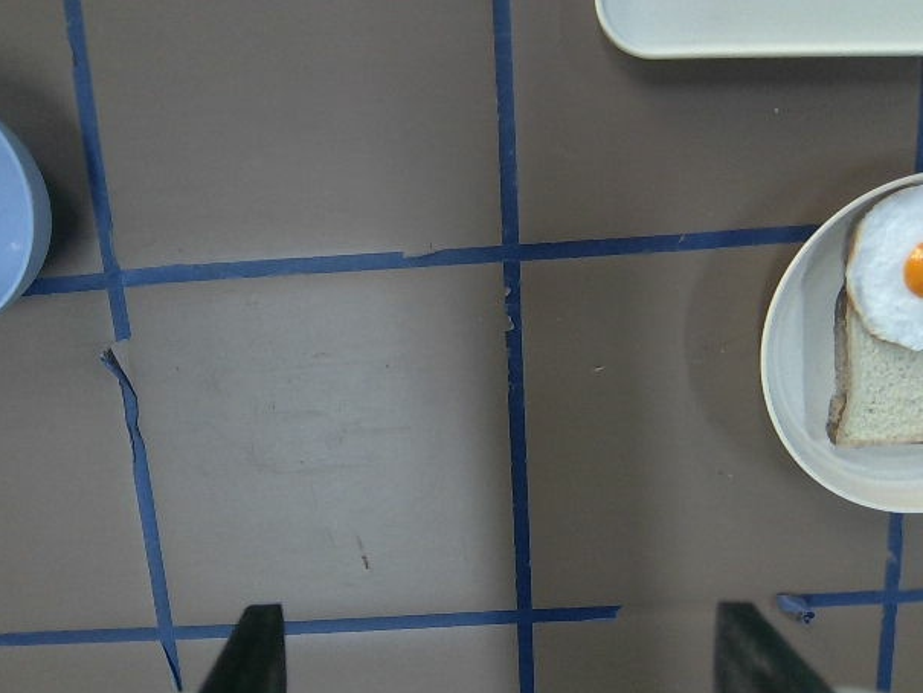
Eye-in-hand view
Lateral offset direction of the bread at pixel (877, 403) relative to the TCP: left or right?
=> right
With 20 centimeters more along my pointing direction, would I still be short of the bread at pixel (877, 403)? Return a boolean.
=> true
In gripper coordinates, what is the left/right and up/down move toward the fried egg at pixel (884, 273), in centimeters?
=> right: 23.4 centimeters, then up: 8.3 centimeters
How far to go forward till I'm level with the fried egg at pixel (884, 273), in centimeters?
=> ~24.6 centimeters
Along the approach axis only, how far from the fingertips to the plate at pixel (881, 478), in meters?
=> ~0.275 meters
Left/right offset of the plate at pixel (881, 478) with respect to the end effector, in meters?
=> right: 0.259 meters
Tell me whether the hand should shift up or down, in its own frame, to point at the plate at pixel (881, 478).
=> down
